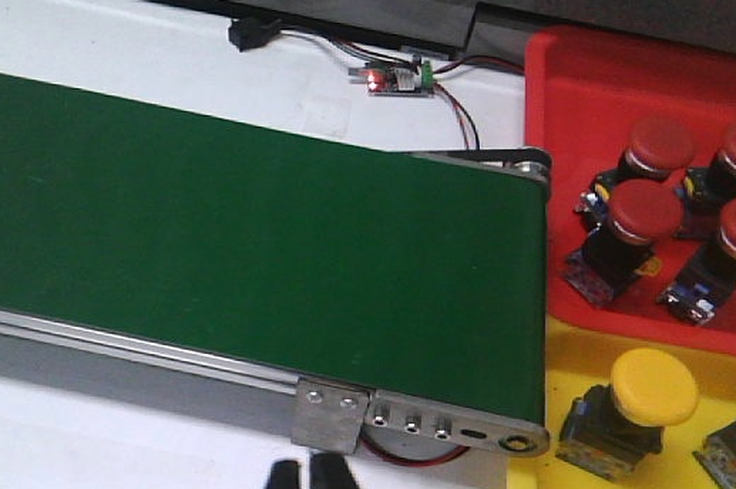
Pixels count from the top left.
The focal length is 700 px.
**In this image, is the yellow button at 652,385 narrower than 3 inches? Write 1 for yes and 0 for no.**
1

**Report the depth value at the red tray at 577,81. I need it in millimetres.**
525

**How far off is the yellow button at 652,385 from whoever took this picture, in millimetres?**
311

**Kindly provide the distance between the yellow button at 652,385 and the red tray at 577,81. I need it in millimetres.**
302

